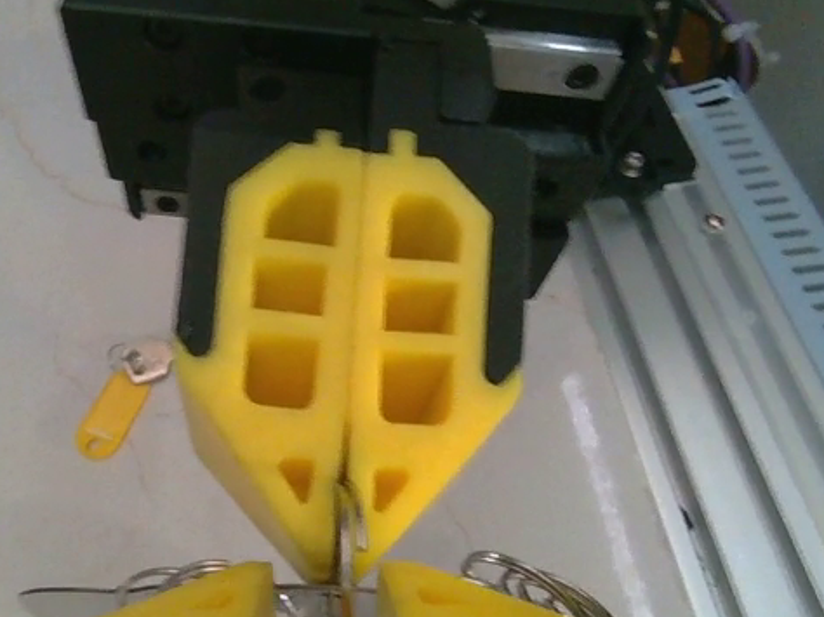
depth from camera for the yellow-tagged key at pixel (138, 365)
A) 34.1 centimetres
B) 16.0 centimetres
A

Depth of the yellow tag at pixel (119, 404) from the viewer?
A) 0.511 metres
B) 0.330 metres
B

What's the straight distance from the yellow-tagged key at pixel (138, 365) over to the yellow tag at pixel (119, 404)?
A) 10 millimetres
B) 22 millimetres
B

